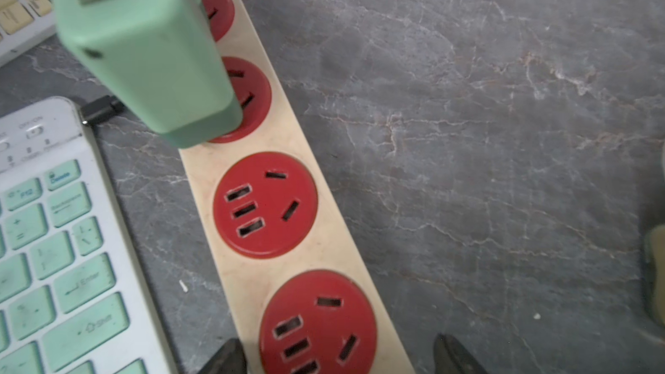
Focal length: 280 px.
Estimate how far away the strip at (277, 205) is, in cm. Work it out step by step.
True size ≈ 4.3 cm
Edges: (207, 238), (326, 183)
Size in the image = √((326 - 207)² + (238 - 183)²) = 131 px
Distance = focal length × true size / size in the image = 280 × 4.3 / 131 = 9.2 cm
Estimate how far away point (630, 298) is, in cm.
12.3
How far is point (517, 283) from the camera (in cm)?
12.3
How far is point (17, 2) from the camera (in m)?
0.155
